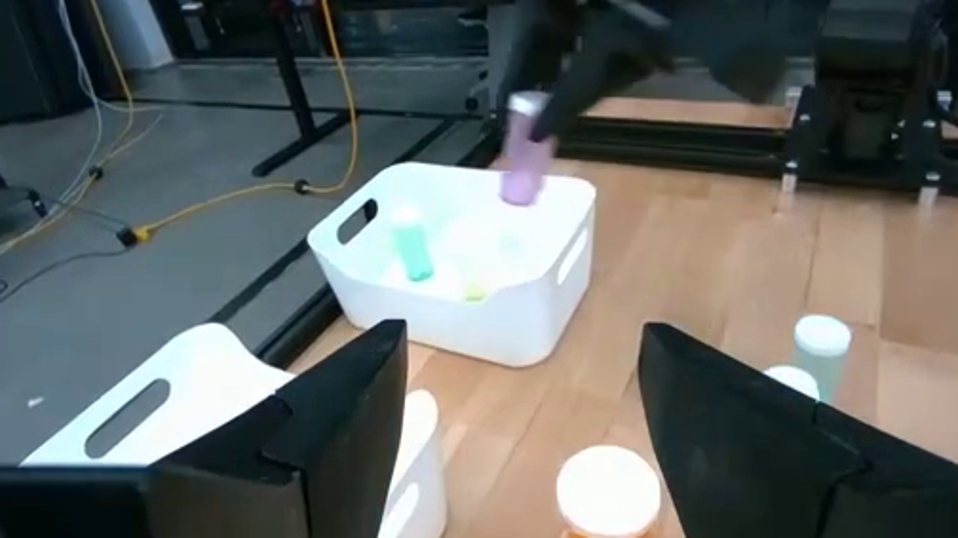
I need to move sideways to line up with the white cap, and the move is twenty-one millimetres to the right.
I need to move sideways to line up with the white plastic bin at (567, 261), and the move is fifty-six millimetres to the right.
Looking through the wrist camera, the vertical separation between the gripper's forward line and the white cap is fourteen millimetres up.
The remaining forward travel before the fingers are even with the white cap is two hundred fifty-one millimetres.
